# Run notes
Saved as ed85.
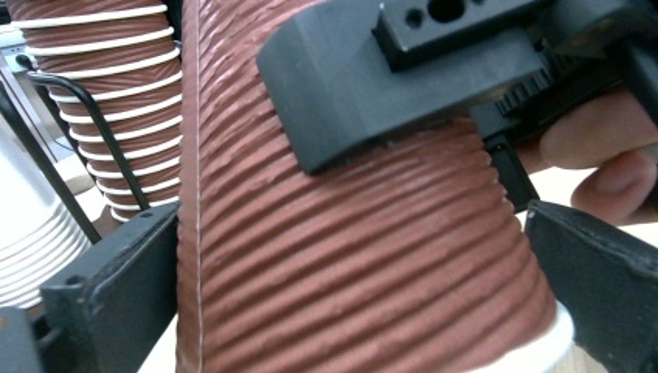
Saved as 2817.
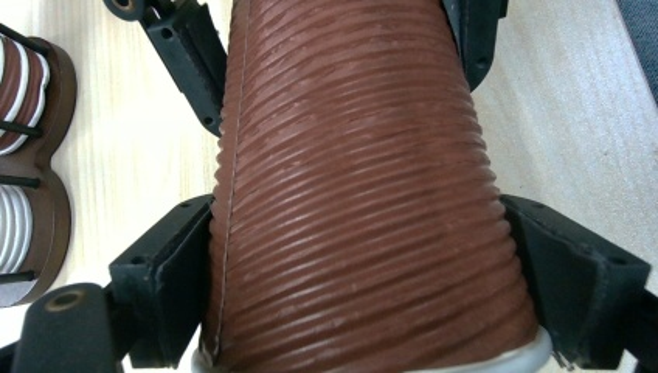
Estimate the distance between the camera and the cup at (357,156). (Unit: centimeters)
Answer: about 6.0 cm
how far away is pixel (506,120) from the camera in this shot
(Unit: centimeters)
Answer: about 14.9 cm
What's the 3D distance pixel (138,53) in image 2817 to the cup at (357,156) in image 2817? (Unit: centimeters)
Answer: about 24.3 cm
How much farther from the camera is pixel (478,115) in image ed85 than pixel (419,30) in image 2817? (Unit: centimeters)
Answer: 3.3 cm
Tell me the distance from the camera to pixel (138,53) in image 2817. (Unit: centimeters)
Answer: about 23.7 cm
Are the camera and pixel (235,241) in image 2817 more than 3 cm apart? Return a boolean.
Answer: true
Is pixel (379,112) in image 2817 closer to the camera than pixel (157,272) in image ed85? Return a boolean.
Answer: true
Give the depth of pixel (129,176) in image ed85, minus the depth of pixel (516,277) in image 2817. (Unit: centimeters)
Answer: 16.3 cm
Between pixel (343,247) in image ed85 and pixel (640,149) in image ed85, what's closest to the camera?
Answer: pixel (343,247) in image ed85
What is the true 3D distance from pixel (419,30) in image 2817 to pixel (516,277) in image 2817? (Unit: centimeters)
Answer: about 5.5 cm
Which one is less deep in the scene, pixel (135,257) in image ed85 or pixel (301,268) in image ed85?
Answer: pixel (301,268) in image ed85
